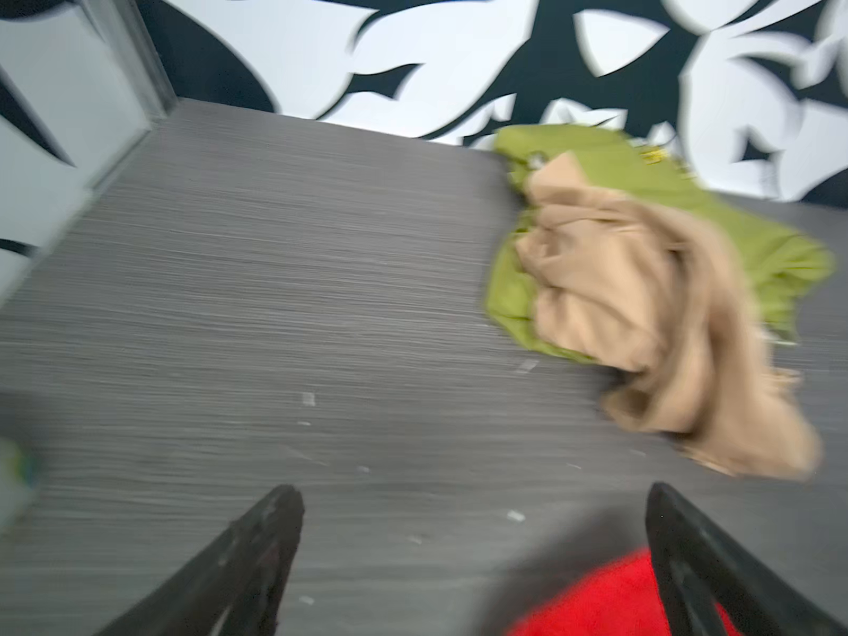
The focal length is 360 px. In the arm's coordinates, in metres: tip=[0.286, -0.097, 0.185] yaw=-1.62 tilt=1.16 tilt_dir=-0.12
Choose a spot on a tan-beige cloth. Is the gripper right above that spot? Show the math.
Tan-beige cloth: pixel (644, 297)
Spot straight below the gripper: (419, 574)
Error right in the picture ≈ 0.150 m
Error up in the picture ≈ 0.152 m
Picture right, in the arm's axes = (cos(yaw), sin(yaw)) = (cos(-1.62), sin(-1.62)) = (-0.049, -0.999)
Picture up, in the arm's axes = (-sin(yaw), cos(yaw)) = (0.999, -0.049)
Move = error right * picture right + error up * picture up = 0.150 * (-0.049, -0.999) + 0.152 * (0.999, -0.049) = (0.144, -0.157) m
Goal = tip + move = (0.286, -0.097) + (0.144, -0.157) = (0.430, -0.254) m
Length of the move = sqrt(0.144^2 + (-0.157)^2) = 0.213 m
Lined up (within 0.02 m)? 0.213 >= 0.02, so no
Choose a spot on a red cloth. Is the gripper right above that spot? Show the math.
Red cloth: pixel (612, 603)
Spot straight below the gripper: (419, 574)
Error right in the picture ≈ 0.105 m
Error up in the picture ≈ -0.016 m
Picture right, in the arm's axes = (cos(yaw), sin(yaw)) = (cos(-1.62), sin(-1.62)) = (-0.049, -0.999)
Picture up, in the arm's axes = (-sin(yaw), cos(yaw)) = (0.999, -0.049)
Move = error right * picture right + error up * picture up = 0.105 * (-0.049, -0.999) + (-0.016) * (0.999, -0.049) = (-0.021, -0.104) m
Goal = tip + move = (0.286, -0.097) + (-0.021, -0.104) = (0.265, -0.201) m
Length of the move = sqrt((-0.021)^2 + (-0.104)^2) = 0.106 m
Lined up (within 0.02 m)? 0.106 >= 0.02, so no
